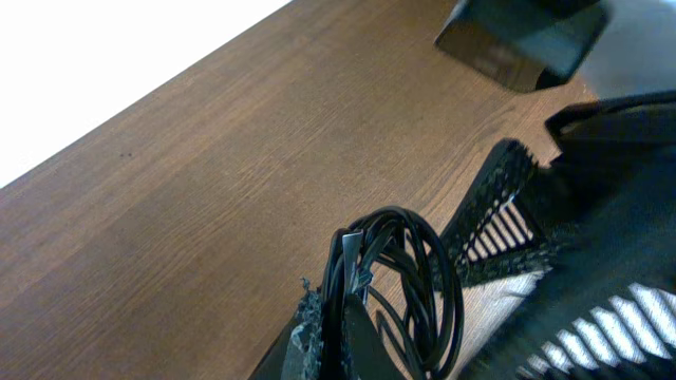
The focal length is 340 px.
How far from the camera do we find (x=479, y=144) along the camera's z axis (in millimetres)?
444

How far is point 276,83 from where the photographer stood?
50.5 cm

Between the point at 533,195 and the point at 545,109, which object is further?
the point at 545,109

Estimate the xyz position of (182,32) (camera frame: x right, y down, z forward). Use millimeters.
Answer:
(-223, -226, 485)

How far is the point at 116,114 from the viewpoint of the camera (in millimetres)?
476

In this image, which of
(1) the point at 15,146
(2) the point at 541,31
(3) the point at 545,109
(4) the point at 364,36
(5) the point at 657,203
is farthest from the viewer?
(4) the point at 364,36

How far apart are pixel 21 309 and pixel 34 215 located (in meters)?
0.112

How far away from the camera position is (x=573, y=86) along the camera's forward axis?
499 mm

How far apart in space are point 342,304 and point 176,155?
0.416m

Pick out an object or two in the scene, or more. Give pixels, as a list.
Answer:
- cables [407, 277]

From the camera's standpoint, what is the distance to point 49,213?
397 mm

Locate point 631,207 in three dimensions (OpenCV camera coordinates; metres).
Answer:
(0.063, 0.004, 0.073)

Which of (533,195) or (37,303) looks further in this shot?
(37,303)

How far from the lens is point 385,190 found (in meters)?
0.410

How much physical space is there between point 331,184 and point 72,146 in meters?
0.348

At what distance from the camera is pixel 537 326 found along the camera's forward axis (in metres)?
0.082

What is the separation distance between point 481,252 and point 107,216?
409mm

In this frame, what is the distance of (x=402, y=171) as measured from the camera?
423mm
